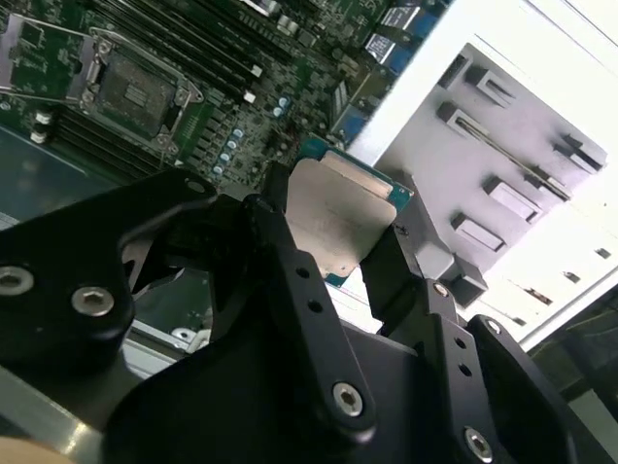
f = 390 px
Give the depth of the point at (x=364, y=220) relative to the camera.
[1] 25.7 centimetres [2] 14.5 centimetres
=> 2
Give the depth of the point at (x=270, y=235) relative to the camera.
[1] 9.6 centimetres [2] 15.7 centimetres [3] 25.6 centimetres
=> 1
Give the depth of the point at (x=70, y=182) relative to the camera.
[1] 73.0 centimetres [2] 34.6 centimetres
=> 2
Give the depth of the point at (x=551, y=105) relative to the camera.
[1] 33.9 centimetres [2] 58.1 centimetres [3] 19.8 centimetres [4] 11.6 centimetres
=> 1
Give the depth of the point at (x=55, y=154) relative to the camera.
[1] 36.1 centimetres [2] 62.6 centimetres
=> 1
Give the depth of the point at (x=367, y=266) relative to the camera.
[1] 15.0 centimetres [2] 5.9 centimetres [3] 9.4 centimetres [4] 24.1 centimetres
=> 1
